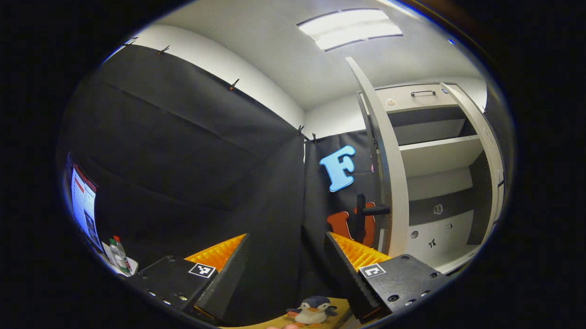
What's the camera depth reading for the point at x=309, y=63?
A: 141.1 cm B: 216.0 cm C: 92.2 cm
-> A: 141.1 cm
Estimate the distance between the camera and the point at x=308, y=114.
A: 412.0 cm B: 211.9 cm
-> B: 211.9 cm
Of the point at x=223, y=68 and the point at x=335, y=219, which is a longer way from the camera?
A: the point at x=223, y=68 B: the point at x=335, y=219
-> A: the point at x=223, y=68
